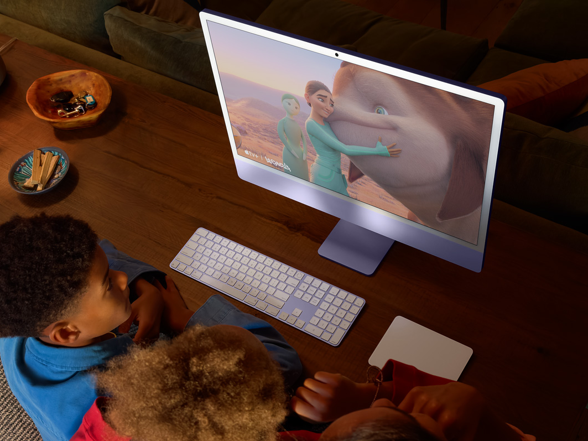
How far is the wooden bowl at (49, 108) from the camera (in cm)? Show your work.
Edge pixels: (26, 98), (111, 98)
True span ≈ 23.5 cm
Span in pixels = 111 - 26 = 85 px
Focal length ≈ 540 px
Distance = focal length * true span / span in pixels = 540 * 23.5 / 85 = 149.3 cm
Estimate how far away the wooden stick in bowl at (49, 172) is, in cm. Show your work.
Edge pixels: (55, 155), (38, 190)
True span ≈ 9.7 cm
Span in pixels = sqrt((55 - 38)^2 + (190 - 155)^2) = 39 px
Distance = focal length * true span / span in pixels = 540 * 9.7 / 39 = 134.3 cm
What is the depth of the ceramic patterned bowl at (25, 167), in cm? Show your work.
Edge pixels: (9, 170), (68, 170)
True span ≈ 14.8 cm
Span in pixels = 68 - 9 = 59 px
Distance = focal length * true span / span in pixels = 540 * 14.8 / 59 = 135.5 cm
